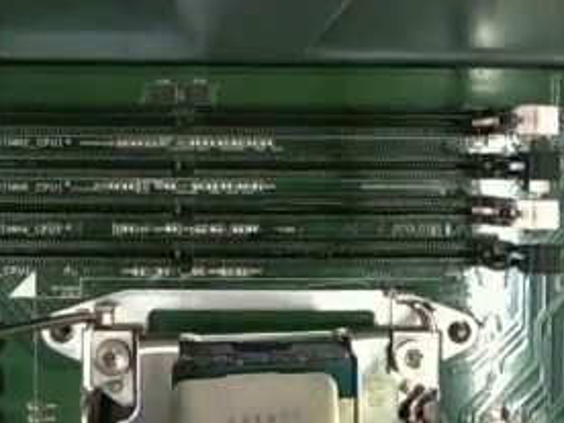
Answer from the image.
Next, the distance between the surface at (391, 197) and the surface at (227, 131).
A. 8.8cm
B. 0.9cm
C. 1.9cm
D. 4.1cm
Answer: D
What distance is there between the surface at (92, 311) and the surface at (156, 60)?
A. 6.1cm
B. 2.9cm
Answer: A
Please tell me the depth of the surface at (156, 60) as seen from the camera.
A. 13.2cm
B. 9.3cm
C. 18.8cm
D. 26.7cm
Answer: C
I'd like to know the distance between the surface at (125, 97) and the surface at (195, 264).
A. 4.3cm
B. 2.6cm
Answer: A
For this image, determine the depth of the surface at (391, 197).
A. 19.5cm
B. 10.4cm
Answer: A
what depth is the surface at (125, 97) at
A. 11.8cm
B. 18.7cm
Answer: B
how far away is the surface at (195, 264) from the camera in this shot
A. 9.5cm
B. 38.6cm
C. 77.9cm
D. 19.1cm
Answer: D
Depth estimate for the surface at (227, 131), please.
A. 19.0cm
B. 8.8cm
C. 41.2cm
D. 89.2cm
Answer: A
